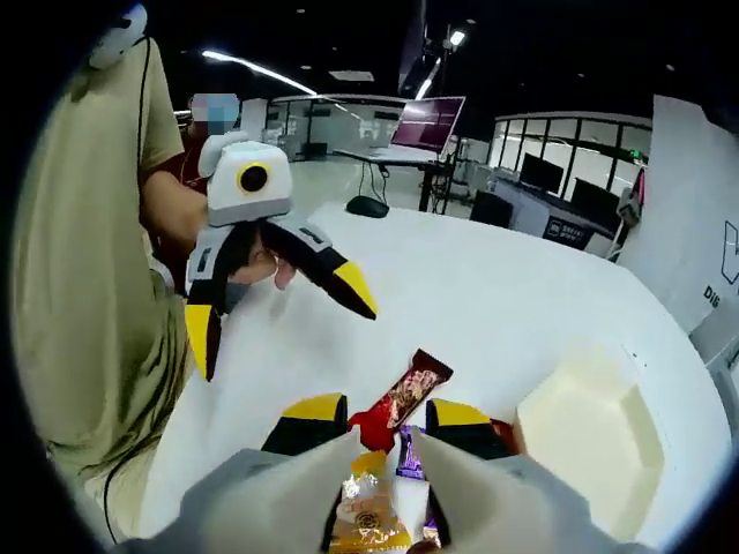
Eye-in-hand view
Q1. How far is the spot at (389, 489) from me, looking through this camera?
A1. The camera is 11.2 cm from the spot at (389, 489).

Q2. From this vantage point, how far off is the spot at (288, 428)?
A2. The camera is 7.1 cm from the spot at (288, 428).

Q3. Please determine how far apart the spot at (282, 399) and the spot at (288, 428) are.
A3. That's roughly 11.1 cm.

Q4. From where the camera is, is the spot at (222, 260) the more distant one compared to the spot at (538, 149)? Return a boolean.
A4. False

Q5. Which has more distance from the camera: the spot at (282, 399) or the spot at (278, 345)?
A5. The spot at (278, 345), it's more distant.

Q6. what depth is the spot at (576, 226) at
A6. I'd say 159.9 cm.

